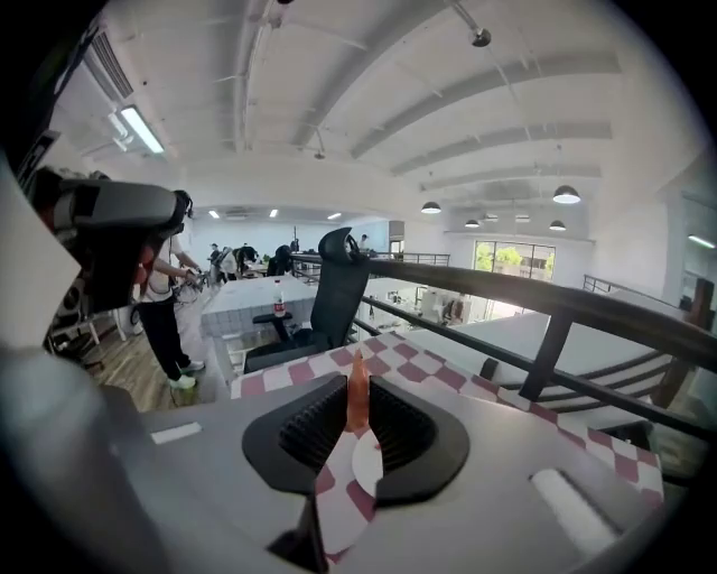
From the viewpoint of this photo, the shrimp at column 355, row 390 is 4 inches away.
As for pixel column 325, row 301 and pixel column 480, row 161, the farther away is pixel column 480, row 161.
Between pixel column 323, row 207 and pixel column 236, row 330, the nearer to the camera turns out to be pixel column 236, row 330.
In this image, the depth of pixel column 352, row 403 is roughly 4 inches.
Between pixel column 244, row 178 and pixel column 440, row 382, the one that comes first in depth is pixel column 440, row 382.
